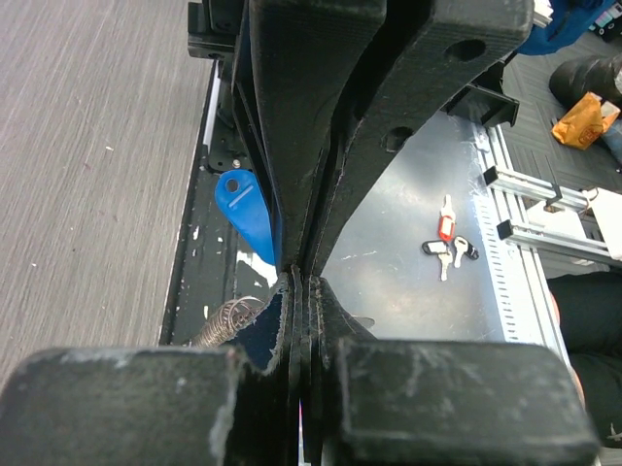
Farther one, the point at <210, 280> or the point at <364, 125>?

point at <210, 280>

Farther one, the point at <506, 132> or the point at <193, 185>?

point at <506, 132>

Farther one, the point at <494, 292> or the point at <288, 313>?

point at <494, 292>

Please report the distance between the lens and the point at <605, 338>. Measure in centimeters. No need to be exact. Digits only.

74

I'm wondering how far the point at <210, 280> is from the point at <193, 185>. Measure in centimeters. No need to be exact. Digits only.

12

